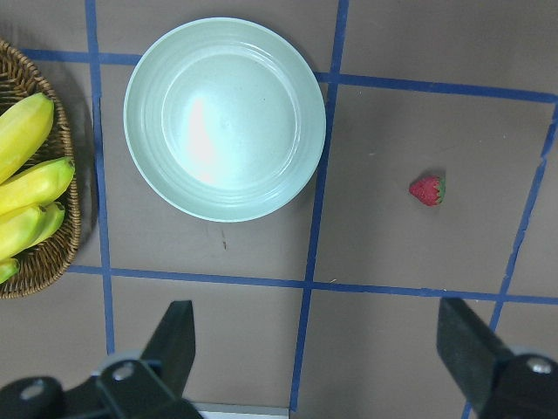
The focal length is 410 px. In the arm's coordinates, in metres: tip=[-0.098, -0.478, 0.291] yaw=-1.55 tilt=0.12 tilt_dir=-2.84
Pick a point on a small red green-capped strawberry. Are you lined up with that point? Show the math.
Small red green-capped strawberry: at (429, 189)
Where the gripper would land: (293, 161)
Error right in the picture ≈ 0.141 m
Error up in the picture ≈ -0.032 m
Picture right, in the arm's axes = (cos(yaw), sin(yaw)) = (cos(-1.55), sin(-1.55)) = (0.021, -1.000)
Picture up, in the arm's axes = (-sin(yaw), cos(yaw)) = (1.000, 0.021)
Move = error right · picture right + error up · picture up = 0.141 · (0.021, -1.000) + (-0.032) · (1.000, 0.021) = (-0.029, -0.142) m
Goal = tip + move = (-0.098, -0.478) + (-0.029, -0.142) = (-0.127, -0.620) m
Distance to move = √((-0.029)² + (-0.142)²) = 0.145 m
Lined up (within 0.02 m)? 0.145 ≥ 0.02, so no
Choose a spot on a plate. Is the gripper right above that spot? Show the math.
Plate: at (225, 113)
Where the gripper would land: (293, 161)
Error right in the picture ≈ -0.069 m
Error up in the picture ≈ 0.050 m
Picture right, in the arm's axes = (cos(yaw), sin(yaw)) = (cos(-1.55), sin(-1.55)) = (0.021, -1.000)
Picture up, in the arm's axes = (-sin(yaw), cos(yaw)) = (1.000, 0.021)
Move = error right · picture right + error up · picture up = -0.069 · (0.021, -1.000) + 0.050 · (1.000, 0.021) = (0.049, 0.070) m
Goal = tip + move = (-0.098, -0.478) + (0.049, 0.070) = (-0.049, -0.408) m
Distance to move = √(0.049² + 0.070²) = 0.085 m
Lined up (within 0.02 m)? 0.085 ≥ 0.02, so no
